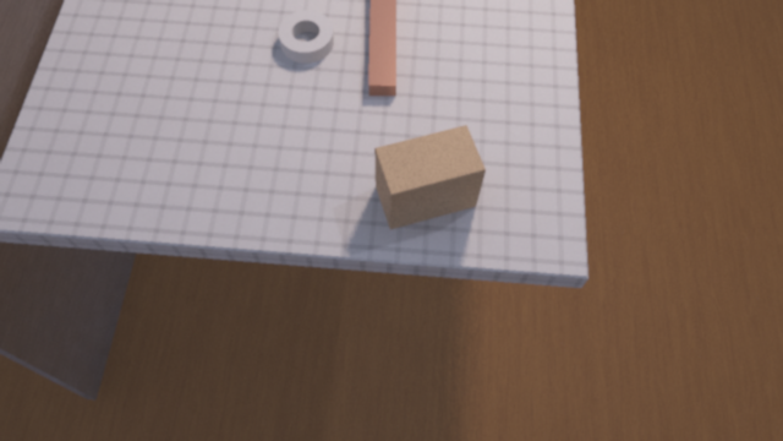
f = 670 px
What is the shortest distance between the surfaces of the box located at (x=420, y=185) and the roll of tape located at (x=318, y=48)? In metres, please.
0.177 m.
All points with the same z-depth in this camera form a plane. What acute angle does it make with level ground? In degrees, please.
26°.
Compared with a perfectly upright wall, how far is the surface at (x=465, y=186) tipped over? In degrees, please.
0°.
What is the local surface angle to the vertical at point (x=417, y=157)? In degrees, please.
90°.
